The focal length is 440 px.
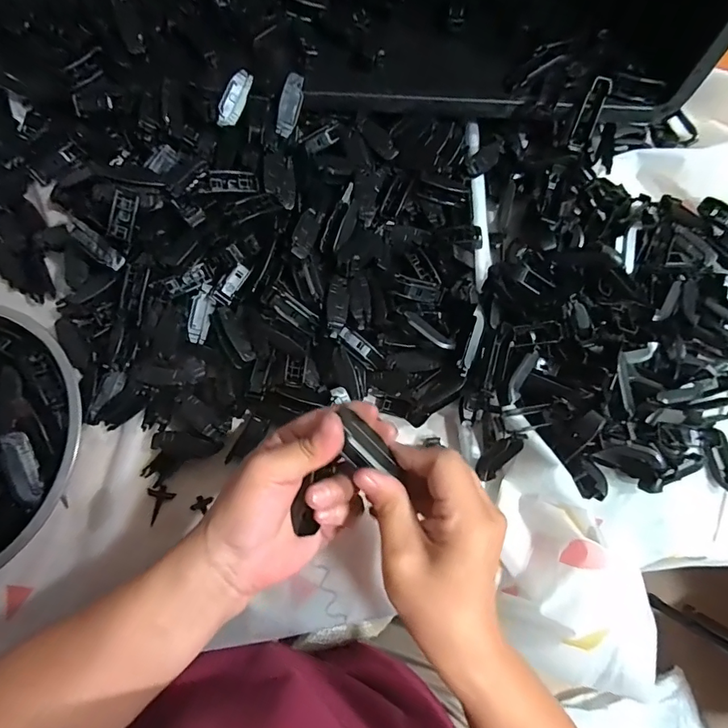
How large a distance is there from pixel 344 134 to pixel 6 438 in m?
0.355

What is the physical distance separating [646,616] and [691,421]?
0.158m

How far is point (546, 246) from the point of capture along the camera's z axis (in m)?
0.395

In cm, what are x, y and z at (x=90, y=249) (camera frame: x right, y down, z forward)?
(-22.2, -9.3, 36.0)

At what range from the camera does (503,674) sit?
0.232 meters

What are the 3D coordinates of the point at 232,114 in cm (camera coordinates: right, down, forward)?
(-11.1, -21.1, 37.5)

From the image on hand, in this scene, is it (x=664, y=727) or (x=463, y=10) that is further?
(x=664, y=727)

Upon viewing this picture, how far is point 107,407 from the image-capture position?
1.203 feet

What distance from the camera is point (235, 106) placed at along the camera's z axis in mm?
373

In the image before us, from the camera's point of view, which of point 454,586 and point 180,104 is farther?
point 180,104

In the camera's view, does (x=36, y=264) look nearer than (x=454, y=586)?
No

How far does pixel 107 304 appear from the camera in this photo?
1.225 feet

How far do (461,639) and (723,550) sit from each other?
11.79 inches

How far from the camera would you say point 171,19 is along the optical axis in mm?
387

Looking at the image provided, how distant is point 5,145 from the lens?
0.408 metres

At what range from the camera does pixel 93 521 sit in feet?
1.146

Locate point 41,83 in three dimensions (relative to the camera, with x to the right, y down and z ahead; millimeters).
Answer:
(-275, -239, 377)

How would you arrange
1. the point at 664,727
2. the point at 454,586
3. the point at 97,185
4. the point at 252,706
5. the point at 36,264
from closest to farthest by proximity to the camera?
the point at 454,586, the point at 252,706, the point at 97,185, the point at 36,264, the point at 664,727

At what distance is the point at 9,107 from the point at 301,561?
0.492 metres

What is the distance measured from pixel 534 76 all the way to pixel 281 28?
0.742 ft

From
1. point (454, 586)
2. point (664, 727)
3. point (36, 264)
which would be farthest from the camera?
point (664, 727)

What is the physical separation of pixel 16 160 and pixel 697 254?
2.055ft

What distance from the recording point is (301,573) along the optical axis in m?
0.357
